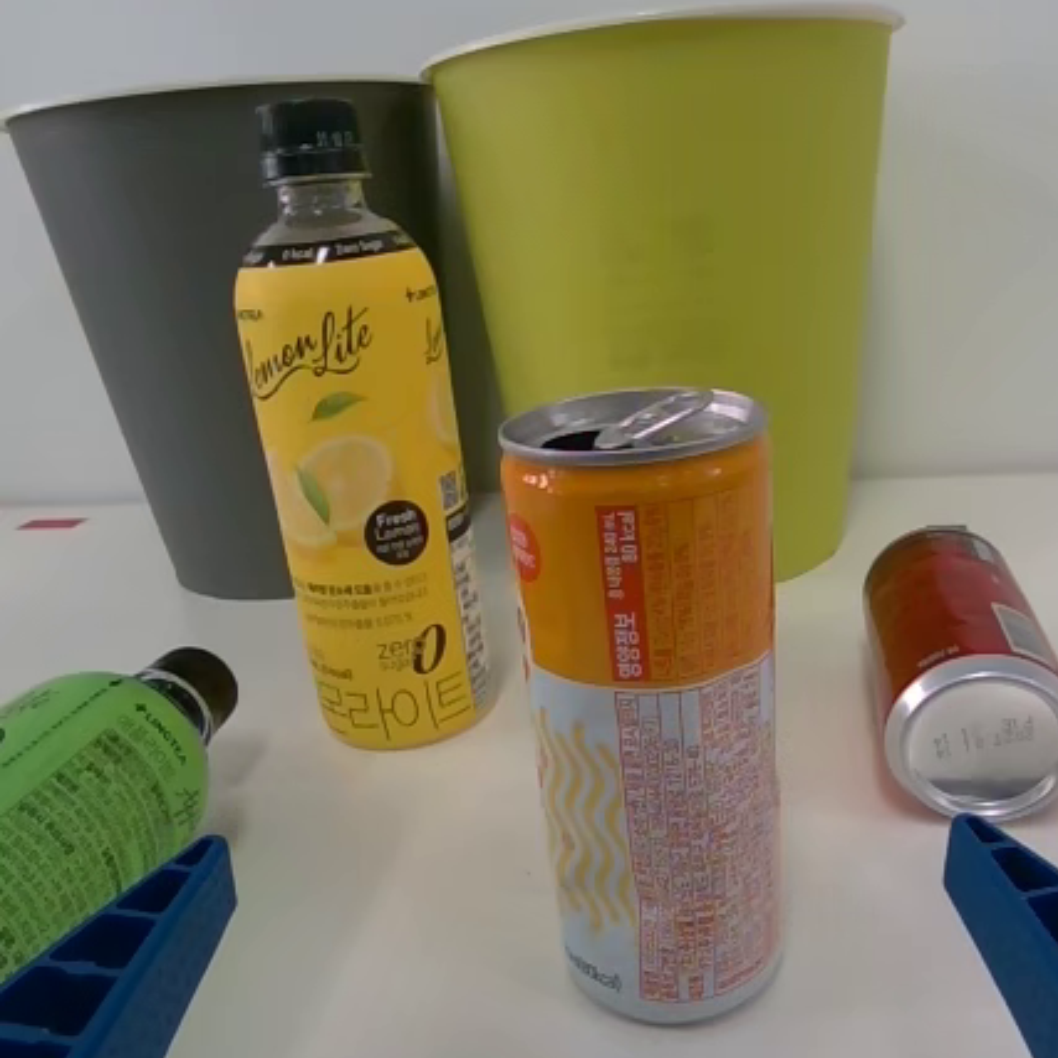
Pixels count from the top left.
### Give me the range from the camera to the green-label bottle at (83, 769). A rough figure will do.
9in

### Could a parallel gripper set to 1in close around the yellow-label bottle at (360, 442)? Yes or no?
no

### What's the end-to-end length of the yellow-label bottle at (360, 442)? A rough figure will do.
8in

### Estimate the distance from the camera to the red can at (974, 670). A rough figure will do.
10in

